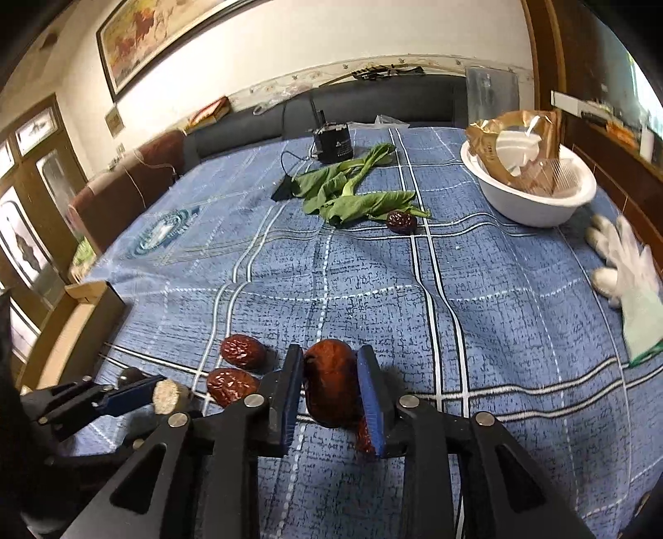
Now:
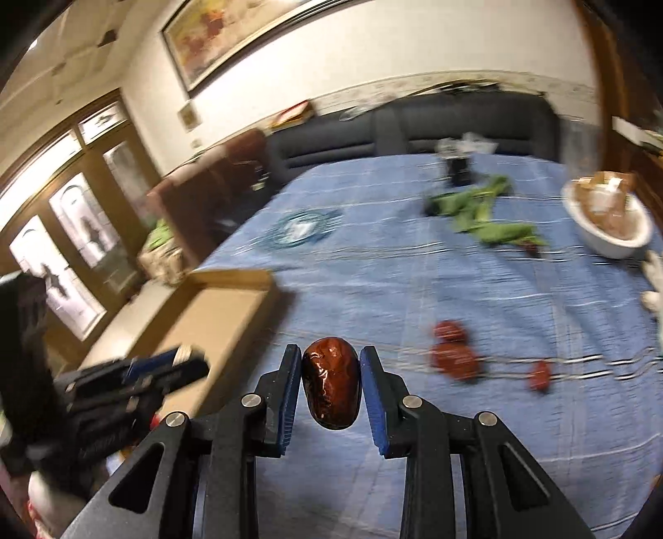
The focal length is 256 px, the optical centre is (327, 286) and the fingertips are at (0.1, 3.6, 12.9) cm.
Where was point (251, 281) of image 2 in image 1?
[96, 294]
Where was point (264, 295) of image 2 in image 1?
[92, 310]
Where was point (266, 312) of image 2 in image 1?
[105, 326]
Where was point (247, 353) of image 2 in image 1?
[89, 370]
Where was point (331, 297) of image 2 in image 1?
[154, 307]
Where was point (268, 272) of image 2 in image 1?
[109, 283]
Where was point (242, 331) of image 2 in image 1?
[72, 348]
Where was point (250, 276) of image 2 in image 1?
[96, 289]
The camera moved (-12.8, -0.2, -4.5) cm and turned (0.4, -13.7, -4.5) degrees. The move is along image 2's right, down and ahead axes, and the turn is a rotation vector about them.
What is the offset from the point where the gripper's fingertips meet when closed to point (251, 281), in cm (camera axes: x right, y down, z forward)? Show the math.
Match in image 1: (96, 294)
Lens distortion: too large to triangulate
Estimated depth ~ 34.5 cm
Right of the camera ~ -10.7 cm
Down from the camera ~ -0.7 cm
From the fingertips = (right, down, depth) - fingertips = (-10.7, -0.7, 34.5) - (0.1, 3.6, 12.9) = (-10.8, -4.3, 21.6) cm
Between the fingers? no
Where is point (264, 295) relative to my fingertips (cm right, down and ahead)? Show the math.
Match in image 1: (92, 310)
Lens distortion: too large to triangulate
Estimated depth ~ 28.7 cm
Right of the camera ~ -7.3 cm
Down from the camera ~ 1.1 cm
From the fingertips = (right, down, depth) - fingertips = (-7.3, 1.1, 28.7) - (0.1, 3.6, 12.9) = (-7.4, -2.5, 15.8) cm
Between the fingers? no
